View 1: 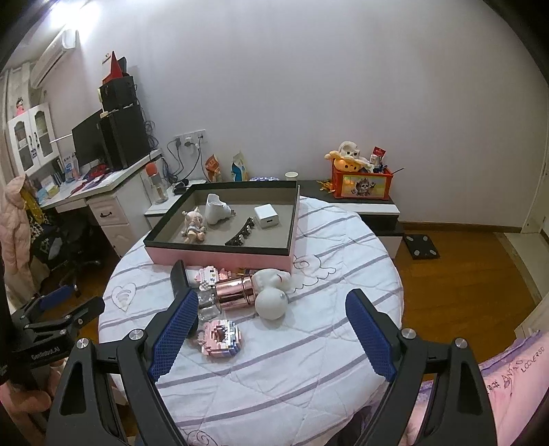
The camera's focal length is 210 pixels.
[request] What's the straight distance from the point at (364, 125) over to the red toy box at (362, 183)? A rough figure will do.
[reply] 15 inches
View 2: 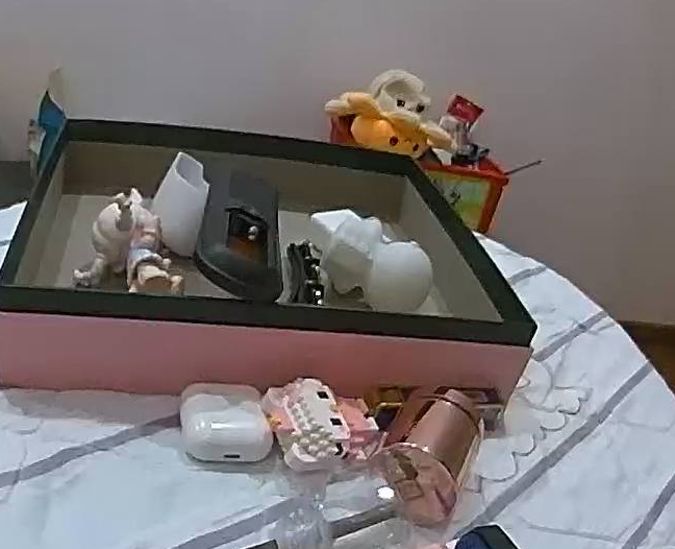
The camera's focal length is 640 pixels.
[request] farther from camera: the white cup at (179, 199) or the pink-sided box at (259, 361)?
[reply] The white cup
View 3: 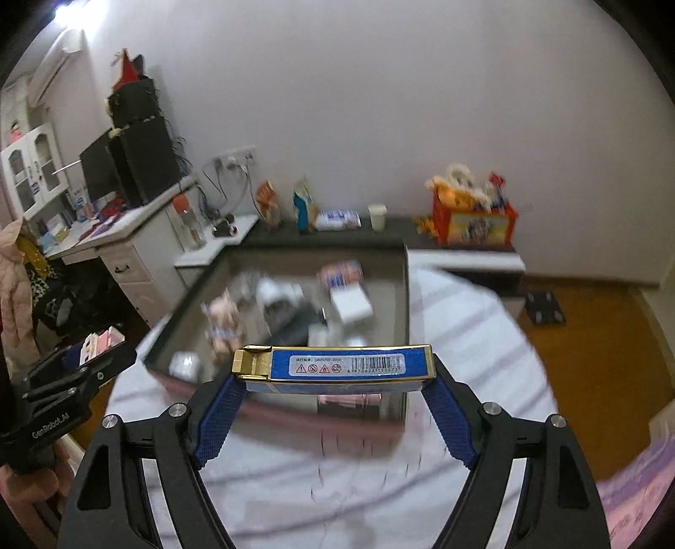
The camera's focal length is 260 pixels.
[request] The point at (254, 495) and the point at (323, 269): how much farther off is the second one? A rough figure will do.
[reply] 8 inches
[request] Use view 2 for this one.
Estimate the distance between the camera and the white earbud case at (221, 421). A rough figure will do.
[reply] 11 inches
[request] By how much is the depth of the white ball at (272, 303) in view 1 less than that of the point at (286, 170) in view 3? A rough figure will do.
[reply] 33 inches
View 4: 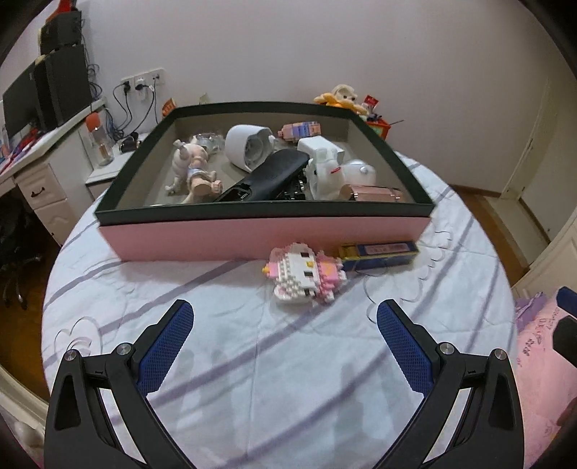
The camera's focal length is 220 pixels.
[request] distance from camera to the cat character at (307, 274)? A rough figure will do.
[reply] 6 inches
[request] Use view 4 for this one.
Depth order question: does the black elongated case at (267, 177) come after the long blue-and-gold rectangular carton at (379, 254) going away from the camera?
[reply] Yes
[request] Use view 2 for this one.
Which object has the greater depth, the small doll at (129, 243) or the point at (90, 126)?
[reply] The point at (90, 126)
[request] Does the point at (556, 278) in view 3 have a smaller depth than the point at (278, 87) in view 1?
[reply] No
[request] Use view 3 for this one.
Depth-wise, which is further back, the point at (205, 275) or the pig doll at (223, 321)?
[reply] The point at (205, 275)
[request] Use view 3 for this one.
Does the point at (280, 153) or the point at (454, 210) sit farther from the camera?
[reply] The point at (280, 153)
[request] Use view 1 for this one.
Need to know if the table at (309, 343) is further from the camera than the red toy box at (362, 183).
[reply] No
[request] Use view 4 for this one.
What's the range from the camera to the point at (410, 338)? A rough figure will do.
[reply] 3 inches
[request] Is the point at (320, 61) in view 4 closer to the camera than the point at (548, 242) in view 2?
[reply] Yes
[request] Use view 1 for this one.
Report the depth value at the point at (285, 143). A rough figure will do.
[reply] 47 inches
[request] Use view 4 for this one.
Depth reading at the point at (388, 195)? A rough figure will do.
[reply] 7 inches
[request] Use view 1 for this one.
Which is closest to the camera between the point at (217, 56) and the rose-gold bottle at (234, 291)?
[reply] The rose-gold bottle at (234, 291)
